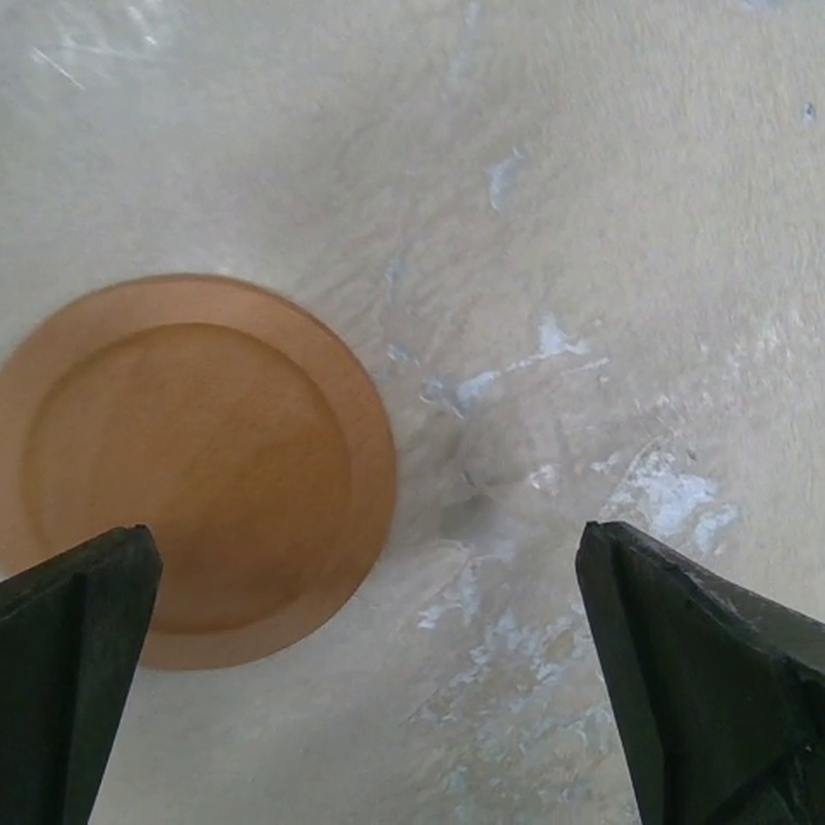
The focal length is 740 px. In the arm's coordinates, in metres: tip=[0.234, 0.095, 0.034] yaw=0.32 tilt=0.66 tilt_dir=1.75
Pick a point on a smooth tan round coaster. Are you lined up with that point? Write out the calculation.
Smooth tan round coaster: pixel (183, 416)
Going straight down, the gripper lands at: (364, 511)
Offset right in the image ≈ -0.039 m
Offset up in the image ≈ 0.023 m
Image right, in the arm's axes = (cos(yaw), sin(yaw)) = (cos(0.32), sin(0.32)) = (0.949, 0.315)
Image up, in the arm's axes = (-sin(yaw), cos(yaw)) = (-0.315, 0.949)
Move = offset right * image right + offset up * image up = -0.039 * (0.949, 0.315) + 0.023 * (-0.315, 0.949) = (-0.044, 0.010) m
Goal = tip + move = (0.234, 0.095) + (-0.044, 0.010) = (0.190, 0.105) m
Distance to move = sqrt((-0.044)^2 + 0.010^2) = 0.045 m
Lined up (within 0.02 m)? 0.045 >= 0.02, so no
